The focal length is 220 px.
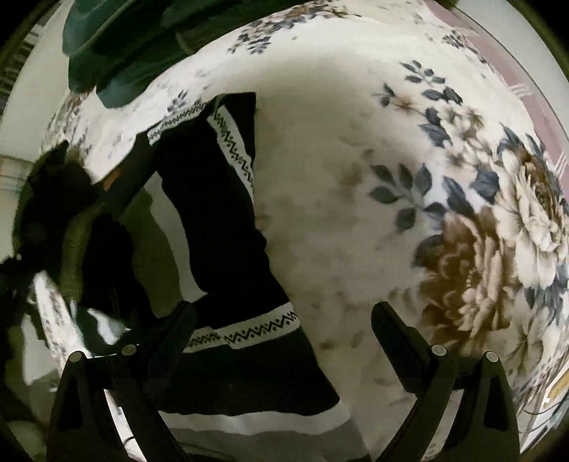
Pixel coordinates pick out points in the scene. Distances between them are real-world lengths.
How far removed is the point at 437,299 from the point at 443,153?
10.2cm

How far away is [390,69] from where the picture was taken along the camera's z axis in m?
0.129

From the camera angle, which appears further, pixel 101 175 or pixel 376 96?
pixel 101 175

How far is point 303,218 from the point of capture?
0.482 ft

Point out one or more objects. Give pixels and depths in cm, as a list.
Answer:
- floral bedspread (356, 213): 13.7 cm

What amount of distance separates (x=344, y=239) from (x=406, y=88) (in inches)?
5.34

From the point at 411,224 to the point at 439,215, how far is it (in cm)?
2.2

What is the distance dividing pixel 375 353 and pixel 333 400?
0.159ft

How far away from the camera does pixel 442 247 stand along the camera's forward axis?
12.0 cm

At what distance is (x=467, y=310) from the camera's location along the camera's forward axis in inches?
4.41

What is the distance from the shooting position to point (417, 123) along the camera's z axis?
12.5 centimetres

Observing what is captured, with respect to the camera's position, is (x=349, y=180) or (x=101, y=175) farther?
(x=101, y=175)

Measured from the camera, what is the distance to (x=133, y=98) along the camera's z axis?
32.1 cm

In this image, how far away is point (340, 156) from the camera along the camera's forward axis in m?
0.141

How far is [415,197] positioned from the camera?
12.6 cm

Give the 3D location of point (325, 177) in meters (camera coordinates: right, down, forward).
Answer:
(0.030, -0.044, 0.144)

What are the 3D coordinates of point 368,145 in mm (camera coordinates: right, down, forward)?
(61, -67, 136)

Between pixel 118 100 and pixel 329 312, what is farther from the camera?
pixel 118 100
